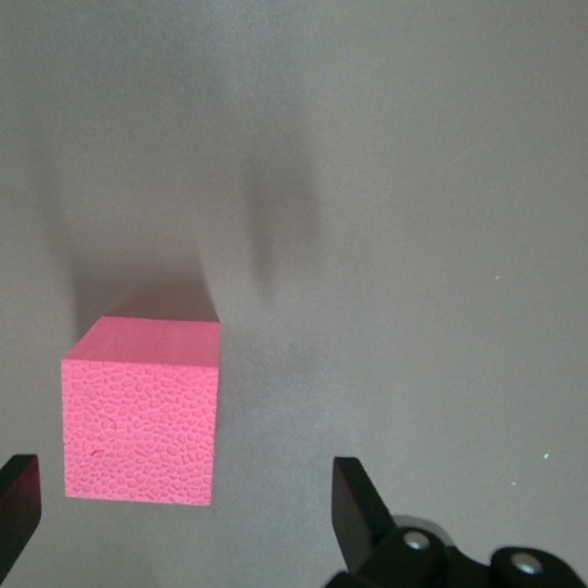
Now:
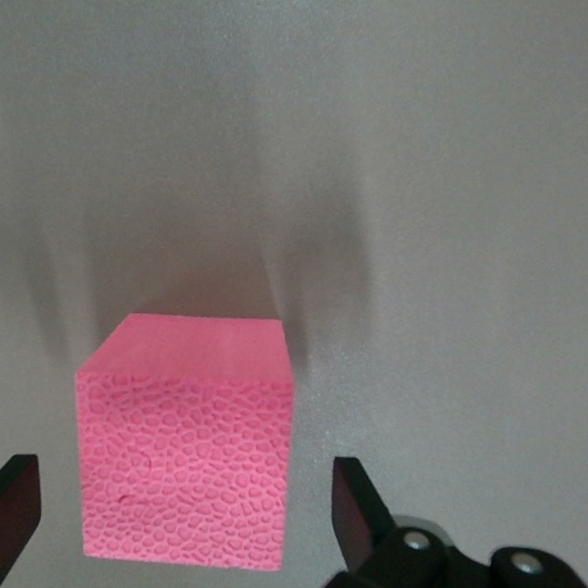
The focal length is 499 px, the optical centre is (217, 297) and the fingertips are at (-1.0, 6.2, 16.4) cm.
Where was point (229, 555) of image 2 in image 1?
[172, 494]
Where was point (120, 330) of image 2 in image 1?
[94, 329]
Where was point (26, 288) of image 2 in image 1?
[20, 293]
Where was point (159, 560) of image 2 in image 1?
[121, 499]
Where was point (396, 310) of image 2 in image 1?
[308, 316]
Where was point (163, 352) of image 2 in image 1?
[127, 345]
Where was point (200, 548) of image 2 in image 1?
[152, 489]
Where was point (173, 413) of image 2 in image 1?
[132, 389]
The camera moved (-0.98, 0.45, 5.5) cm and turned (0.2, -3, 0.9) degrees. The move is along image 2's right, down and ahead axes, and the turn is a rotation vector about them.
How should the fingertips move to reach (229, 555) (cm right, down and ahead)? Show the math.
Match in image 1: (172, 494)
Lens distortion: small
Corrected for the turn = (172, 494) rotated by (-0.2, 3, -0.9) degrees = (201, 496)
Shift in y = 496 − 555 = -59 px
Pixels from centre = 496 − 297 = 199 px
Depth = (focal length × move down − pixels from centre × move ahead) ÷ shift = (499 × 0.45 − 199 × 5.5) ÷ (-59) = (224.55 − 1094.5) ÷ (-59) = -869.95 ÷ (-59) = 14.7 cm
Right of the camera = (x − centre x) × depth ÷ focal length = (229 − 217) × 14.7 ÷ 499 = 0.4 cm
Down from the camera = (y − centre y) × depth ÷ focal length = (555 − 297) × 14.7 ÷ 499 = 7.6 cm
From the fingertips = (right, down, depth) − fingertips = (0.4, 7.6, 14.7) − (-1.0, 6.2, 16.4) = (1.4, 1.4, -1.7) cm
If I closed now, would that point be between the fingertips? maybe
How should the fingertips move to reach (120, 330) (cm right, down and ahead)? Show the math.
Match in image 1: (94, 329)
Lens distortion: small
Corrected for the turn = (94, 329) rotated by (-0.2, 3, -0.9) degrees = (122, 332)
Shift in x = 122 − 120 = 2 px, too small to triangulate
Estimated depth ≈ 17.2 cm
Right of the camera = (x − centre x) × depth ÷ focal length = (120 − 217) × 17.2 ÷ 499 = -3.3 cm
Down from the camera = (y − centre y) × depth ÷ focal length = (330 − 297) × 17.2 ÷ 499 = 1.1 cm
From the fingertips = (right, down, depth) − fingertips = (-3.3, 1.1, 17.2) − (-1.0, 6.2, 16.4) = (-2.3, -5.1, 0.8) cm
If I closed now, would that point be between the fingertips? no
